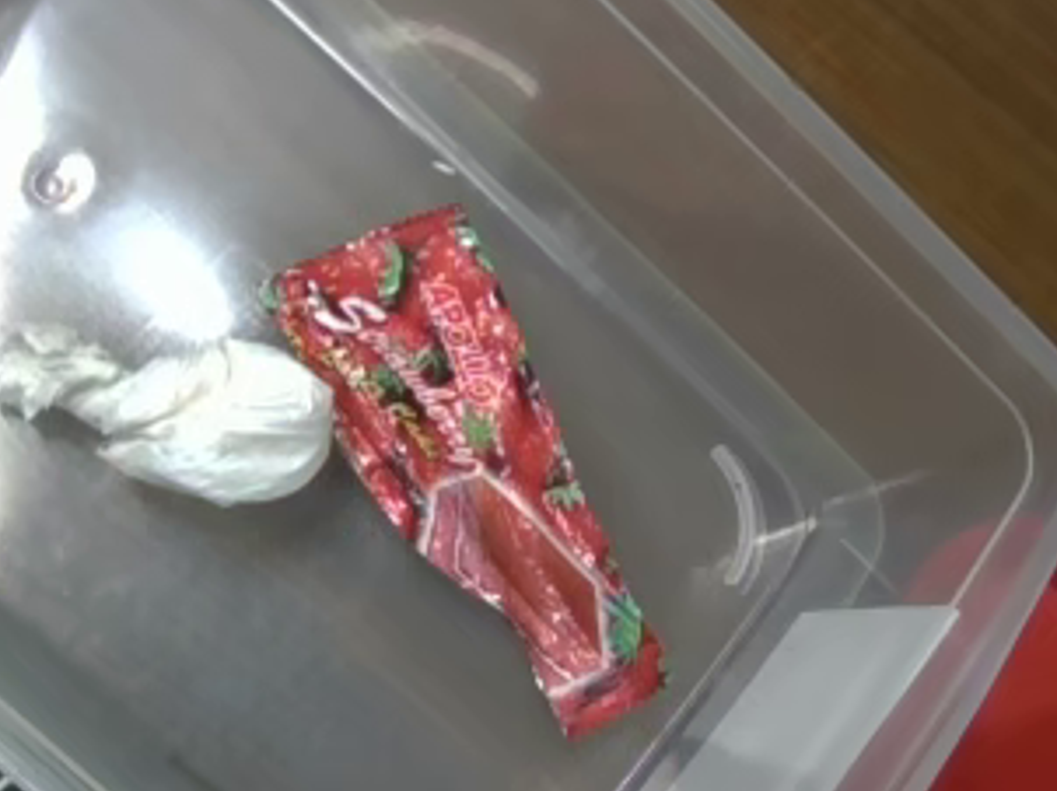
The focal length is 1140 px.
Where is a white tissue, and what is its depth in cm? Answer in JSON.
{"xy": [211, 421], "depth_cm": 24.5}
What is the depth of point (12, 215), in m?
0.279
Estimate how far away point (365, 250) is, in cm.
28.8
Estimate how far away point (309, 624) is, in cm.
27.7
